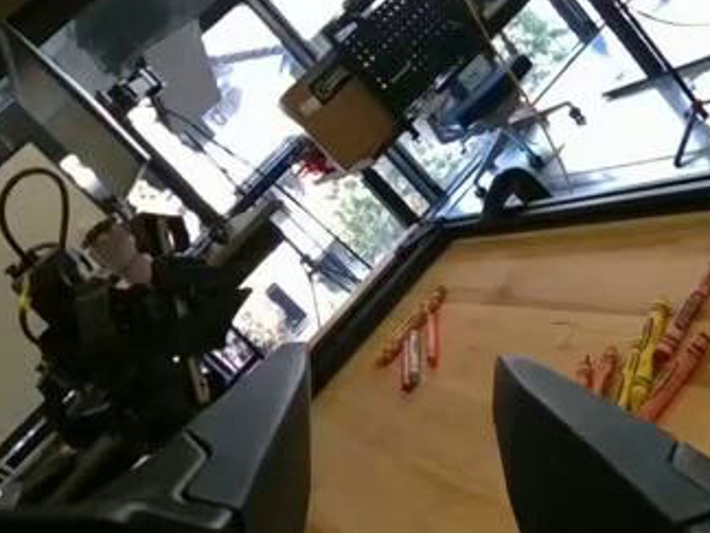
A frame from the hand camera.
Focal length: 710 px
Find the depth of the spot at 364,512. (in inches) 20.3 in
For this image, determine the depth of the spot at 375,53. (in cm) 235.3 cm
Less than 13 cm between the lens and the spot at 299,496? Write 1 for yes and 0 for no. 1
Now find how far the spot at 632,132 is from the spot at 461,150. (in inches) 36.5 in
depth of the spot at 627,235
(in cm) 54.0 cm
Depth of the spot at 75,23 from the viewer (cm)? 358.6 cm
